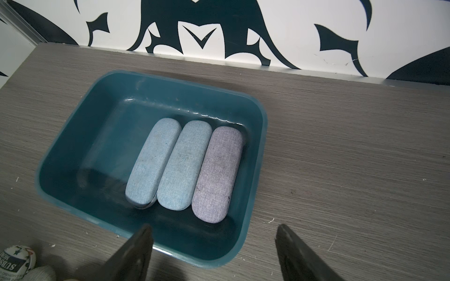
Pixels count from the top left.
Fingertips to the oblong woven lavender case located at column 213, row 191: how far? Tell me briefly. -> approx 152 millimeters
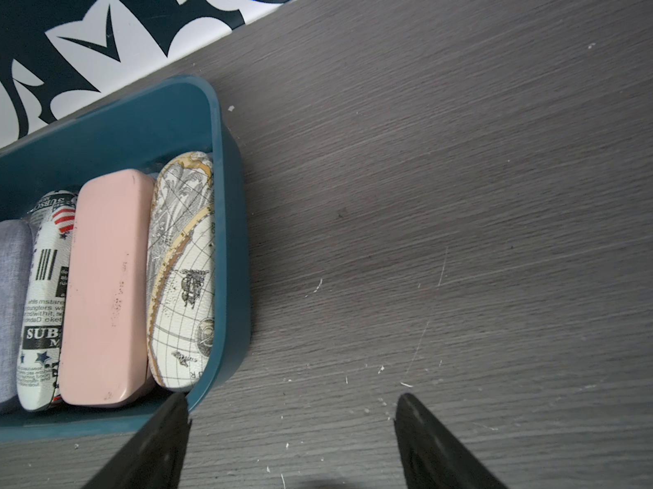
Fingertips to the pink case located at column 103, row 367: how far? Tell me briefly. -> approx 164 millimeters
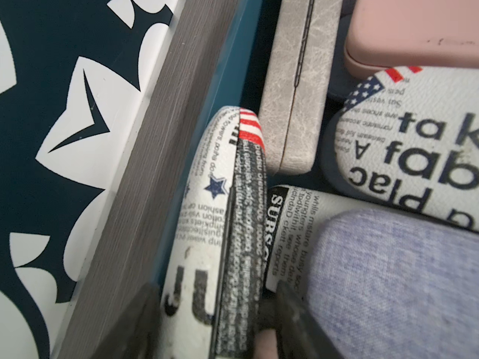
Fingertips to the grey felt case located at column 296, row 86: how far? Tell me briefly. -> approx 103 millimeters
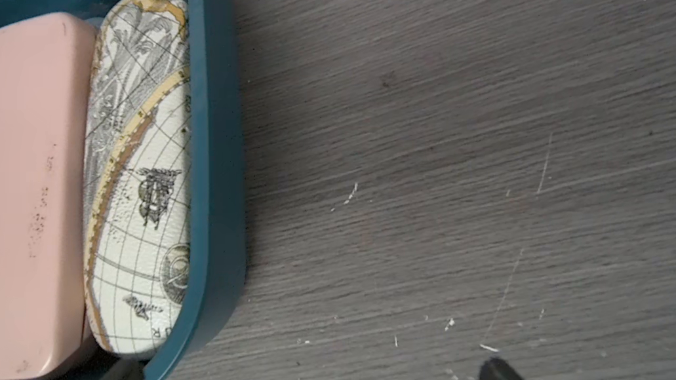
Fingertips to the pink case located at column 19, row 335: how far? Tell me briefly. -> approx 165 millimeters
